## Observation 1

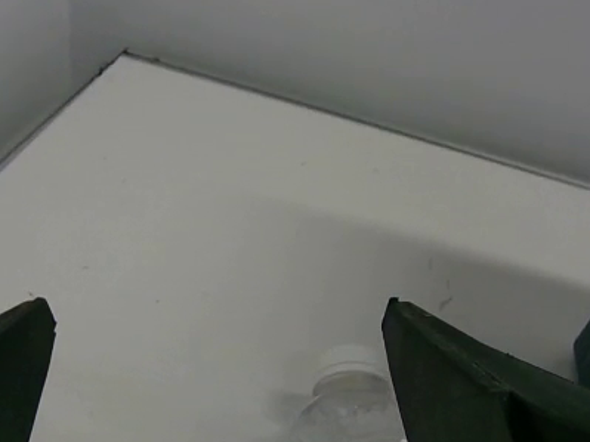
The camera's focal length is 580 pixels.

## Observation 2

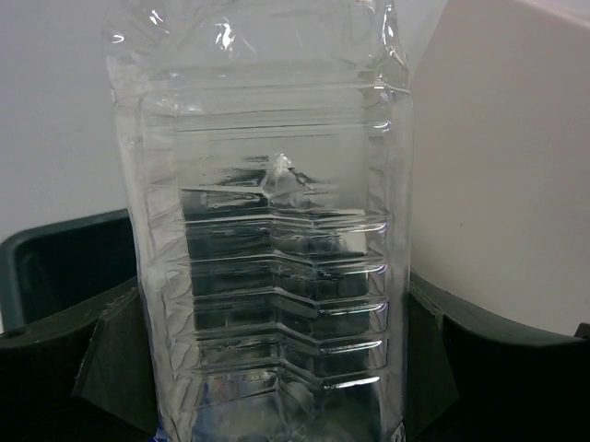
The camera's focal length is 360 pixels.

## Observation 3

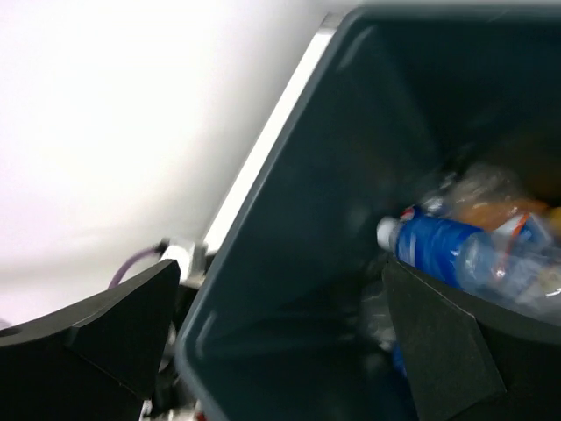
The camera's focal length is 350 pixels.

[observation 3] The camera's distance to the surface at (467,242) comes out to 0.321 meters.
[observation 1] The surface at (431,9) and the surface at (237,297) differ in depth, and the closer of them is the surface at (237,297).
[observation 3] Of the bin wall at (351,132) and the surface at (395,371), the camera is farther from the surface at (395,371).
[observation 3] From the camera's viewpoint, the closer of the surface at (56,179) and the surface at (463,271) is the surface at (463,271).
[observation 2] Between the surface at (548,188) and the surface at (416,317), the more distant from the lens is the surface at (548,188).
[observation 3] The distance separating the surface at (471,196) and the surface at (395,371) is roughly 0.228 meters.
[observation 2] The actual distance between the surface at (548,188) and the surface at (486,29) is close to 0.311 meters.
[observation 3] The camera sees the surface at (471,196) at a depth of 0.356 meters.
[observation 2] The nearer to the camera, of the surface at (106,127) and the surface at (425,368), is the surface at (425,368).
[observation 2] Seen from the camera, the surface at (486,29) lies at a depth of 0.657 meters.
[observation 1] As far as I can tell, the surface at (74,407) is 0.298 meters from the camera.
